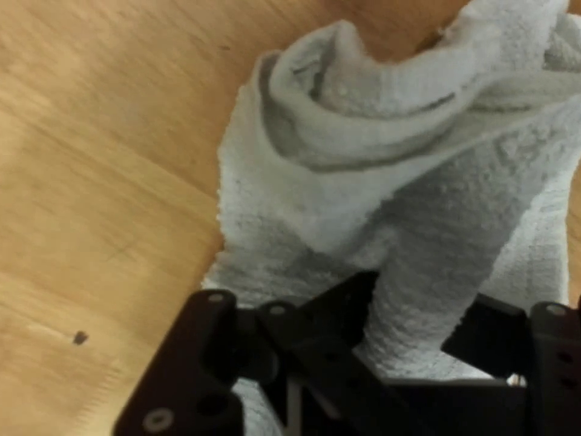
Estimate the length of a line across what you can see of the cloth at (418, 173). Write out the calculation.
Actual span ~ 13.2 cm
Edge pixels: (229, 123), (566, 212)
Span in pixels = sqrt((566 - 229)**2 + (212 - 123)**2) = 349 px
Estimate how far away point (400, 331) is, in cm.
13.7
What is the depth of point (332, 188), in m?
0.137
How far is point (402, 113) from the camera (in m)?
0.131
